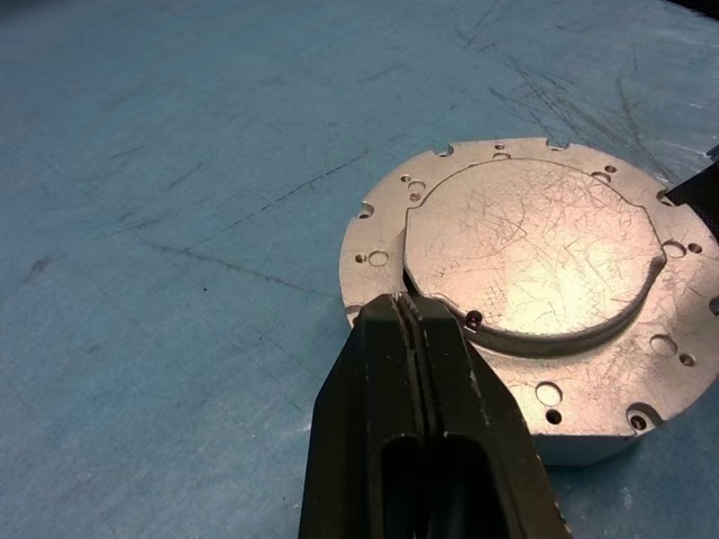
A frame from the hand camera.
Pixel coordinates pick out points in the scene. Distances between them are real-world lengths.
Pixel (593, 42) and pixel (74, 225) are 283mm apart.
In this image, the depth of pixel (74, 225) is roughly 179mm.
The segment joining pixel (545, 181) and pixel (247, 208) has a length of 111mm.
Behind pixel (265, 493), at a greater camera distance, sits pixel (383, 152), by 84mm.
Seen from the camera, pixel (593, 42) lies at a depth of 252mm.
